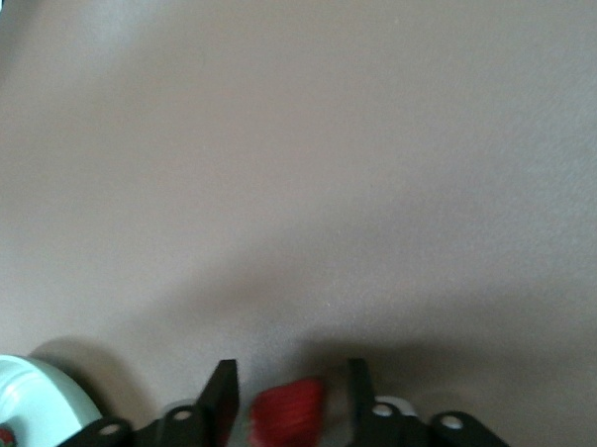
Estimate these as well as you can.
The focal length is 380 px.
To land the fingertips on the plate at pixel <45, 407>, translate the gripper 15.3 centimetres left, 5.0 centimetres down and 6.2 centimetres forward.
In camera coordinates, the strawberry at pixel <287, 412> has a depth of 13.6 centimetres.
